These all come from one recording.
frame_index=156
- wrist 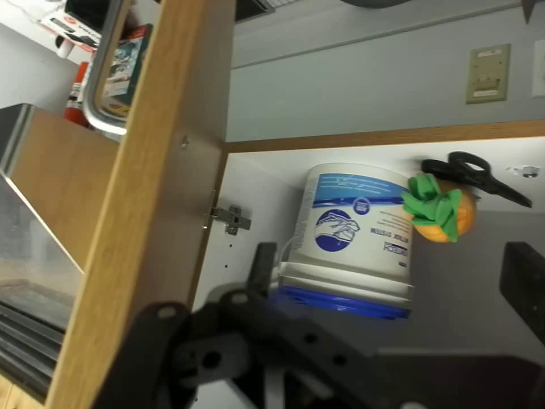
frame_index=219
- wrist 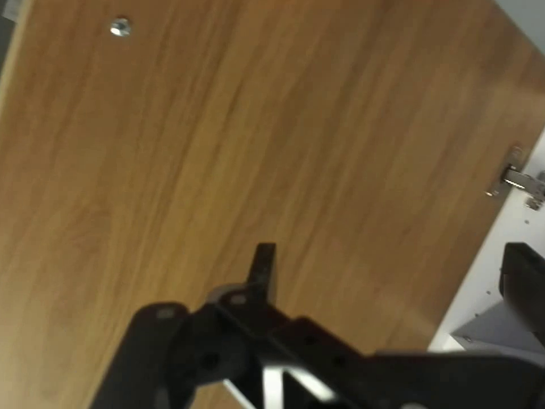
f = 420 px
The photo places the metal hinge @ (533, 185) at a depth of 42.8 cm.
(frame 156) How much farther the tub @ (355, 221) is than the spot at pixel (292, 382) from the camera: 43.4 cm.
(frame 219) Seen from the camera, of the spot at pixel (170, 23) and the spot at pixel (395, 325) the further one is the spot at pixel (395, 325).
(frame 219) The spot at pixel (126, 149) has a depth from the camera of 24.1 cm.
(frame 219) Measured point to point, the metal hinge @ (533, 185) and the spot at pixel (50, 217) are 44.5 cm apart.
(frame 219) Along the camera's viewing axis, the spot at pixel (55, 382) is 27.2 cm out.
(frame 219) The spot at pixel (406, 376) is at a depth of 7.9 cm.
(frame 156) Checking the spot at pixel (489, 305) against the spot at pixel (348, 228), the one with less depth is the spot at pixel (348, 228).
